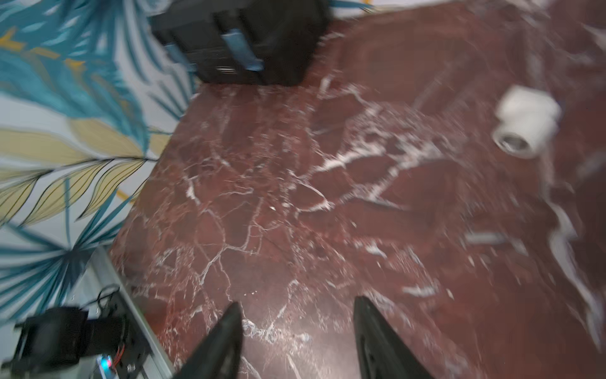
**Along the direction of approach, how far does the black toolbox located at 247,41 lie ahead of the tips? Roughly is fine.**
15 inches

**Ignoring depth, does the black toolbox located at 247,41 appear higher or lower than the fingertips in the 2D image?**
Higher

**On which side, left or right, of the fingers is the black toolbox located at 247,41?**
Left

